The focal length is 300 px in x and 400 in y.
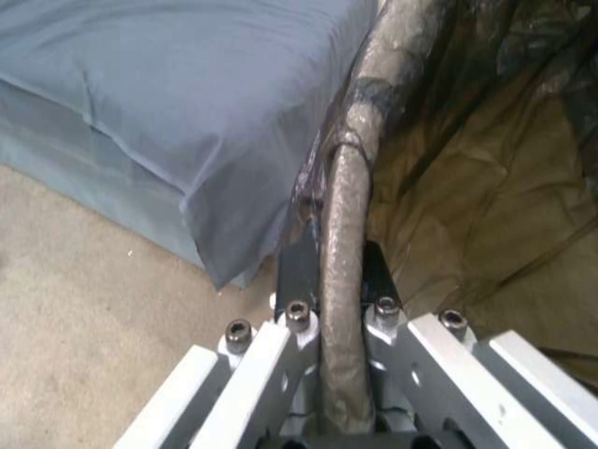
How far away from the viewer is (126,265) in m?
0.641

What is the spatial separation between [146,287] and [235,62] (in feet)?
1.224

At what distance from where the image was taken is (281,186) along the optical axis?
0.448 metres

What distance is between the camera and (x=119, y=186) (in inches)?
23.60

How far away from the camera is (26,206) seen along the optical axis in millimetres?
738

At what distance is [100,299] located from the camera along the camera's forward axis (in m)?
0.592

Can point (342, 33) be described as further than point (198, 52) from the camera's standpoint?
Yes

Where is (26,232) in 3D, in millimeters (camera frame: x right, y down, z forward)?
(-614, 8, 690)

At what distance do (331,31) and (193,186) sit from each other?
1.267 feet

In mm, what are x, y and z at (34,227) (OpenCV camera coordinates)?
(-605, -1, 700)

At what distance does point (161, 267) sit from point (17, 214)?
402 mm

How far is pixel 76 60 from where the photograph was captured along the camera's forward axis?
48.7 centimetres

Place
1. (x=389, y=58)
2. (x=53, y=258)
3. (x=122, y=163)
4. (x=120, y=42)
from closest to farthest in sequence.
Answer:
(x=389, y=58)
(x=122, y=163)
(x=120, y=42)
(x=53, y=258)

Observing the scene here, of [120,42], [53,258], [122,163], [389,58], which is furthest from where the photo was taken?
[53,258]

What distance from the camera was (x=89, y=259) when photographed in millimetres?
648

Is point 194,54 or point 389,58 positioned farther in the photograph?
point 194,54

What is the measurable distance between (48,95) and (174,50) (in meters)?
0.198

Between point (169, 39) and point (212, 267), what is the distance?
328 mm

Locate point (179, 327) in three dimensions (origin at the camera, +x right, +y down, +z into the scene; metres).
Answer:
(-0.216, 0.137, 0.563)

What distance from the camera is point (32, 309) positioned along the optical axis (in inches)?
22.72

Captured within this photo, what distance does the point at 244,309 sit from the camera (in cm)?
58.4
